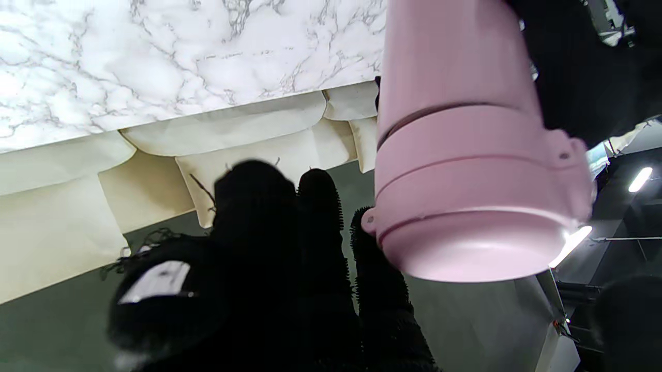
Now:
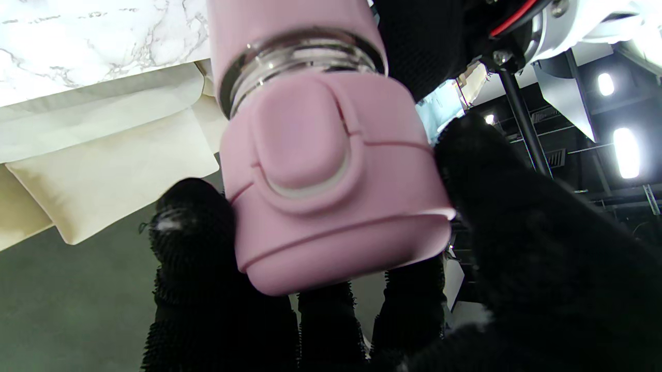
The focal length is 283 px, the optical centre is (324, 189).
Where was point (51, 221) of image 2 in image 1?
[194, 206]
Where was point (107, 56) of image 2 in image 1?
[263, 83]
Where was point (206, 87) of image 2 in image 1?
[327, 111]
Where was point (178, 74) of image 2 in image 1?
[307, 99]
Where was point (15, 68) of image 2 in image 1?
[203, 89]
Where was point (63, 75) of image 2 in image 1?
[230, 96]
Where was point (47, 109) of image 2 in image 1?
[209, 120]
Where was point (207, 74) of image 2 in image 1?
[330, 100]
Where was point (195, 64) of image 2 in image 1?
[322, 91]
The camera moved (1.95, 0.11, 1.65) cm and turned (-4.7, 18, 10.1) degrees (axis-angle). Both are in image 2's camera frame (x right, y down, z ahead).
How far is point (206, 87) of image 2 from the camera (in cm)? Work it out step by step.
Match in image 1: (327, 111)
Lens distortion: small
With the camera's turn undone = (327, 111) rotated by (4.7, -18, -10.1) degrees = (217, 89)
Disparity in x = 217 - 206 = 11 px
Pixels from centre = 217 - 324 = -107 px
Depth = (focal length × move right - pixels from centre × move ahead) / disparity = (283 × 1.95 - (-107) × 1.65) / 11 = (551.85 - (-176.55)) / 11 = 728.4 / 11 = 66.2 cm
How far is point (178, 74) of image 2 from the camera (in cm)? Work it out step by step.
Match in image 1: (307, 99)
Lens distortion: small
With the camera's turn undone = (307, 99) rotated by (4.7, -18, -10.1) degrees = (191, 77)
Disparity in x = 191 - 178 = 13 px
Pixels from centre = 191 - 324 = -133 px
Depth = (focal length × move right - pixels from centre × move ahead) / disparity = (283 × 1.95 - (-133) × 1.65) / 13 = (551.85 - (-219.45)) / 13 = 771.3 / 13 = 59.3 cm
